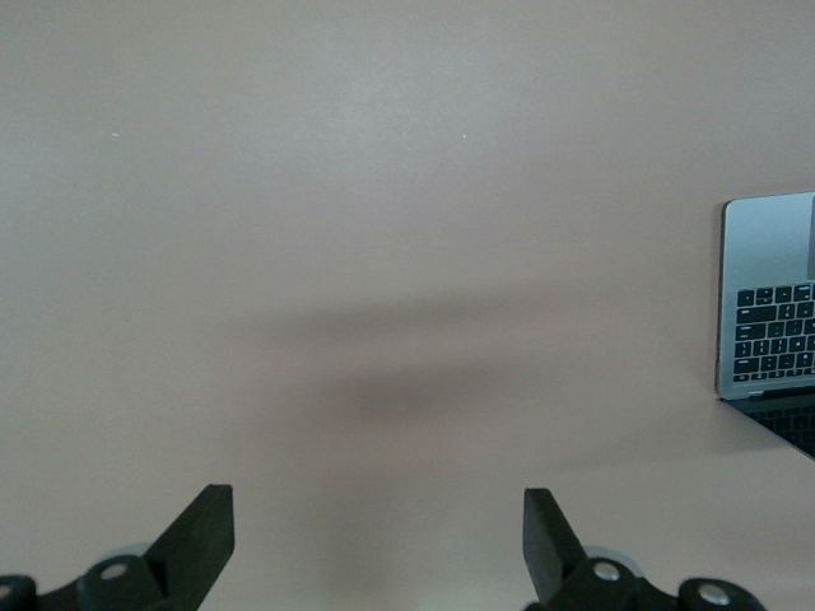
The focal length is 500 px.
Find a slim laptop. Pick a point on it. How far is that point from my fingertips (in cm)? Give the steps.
Where the fingertips would meet: pixel (380, 497), depth ~ 16.4 cm
Slim laptop: pixel (765, 363), depth ~ 51.6 cm
Forward = object depth - fingertip depth = 51.6 - 16.4 = 35.2 cm
Right of the fingertips ~ 38.4 cm
Down from the fingertips ~ -0.7 cm
Distance = sqrt(forward**2 + right**2 + down**2) = sqrt(35.2**2 + 38.4**2 + (-0.7)**2) = 52.1 cm
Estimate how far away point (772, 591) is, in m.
0.584
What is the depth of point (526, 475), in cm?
54.7
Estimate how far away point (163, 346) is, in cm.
51.1
